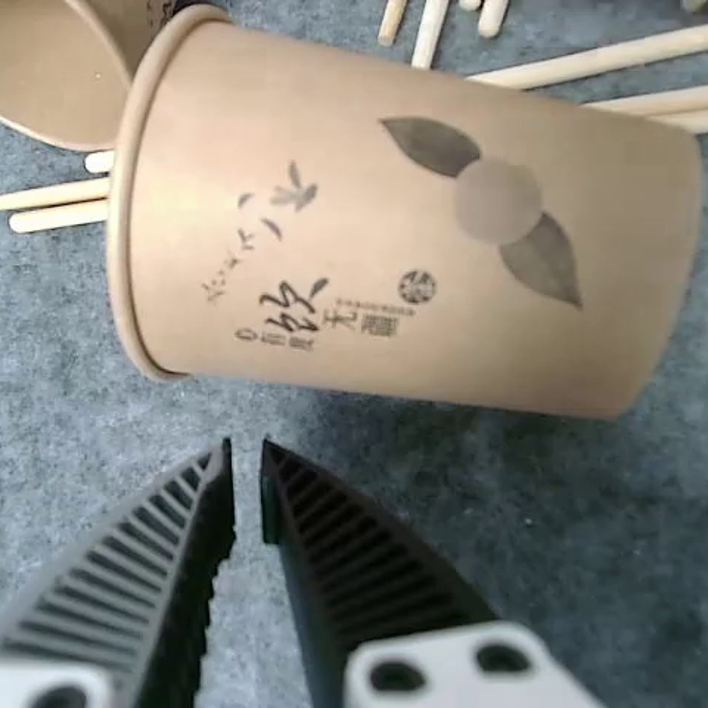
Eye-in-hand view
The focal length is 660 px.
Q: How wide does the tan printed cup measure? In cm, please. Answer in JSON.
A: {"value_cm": 5.0}
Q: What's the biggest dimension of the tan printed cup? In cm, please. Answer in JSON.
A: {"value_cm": 8.1}
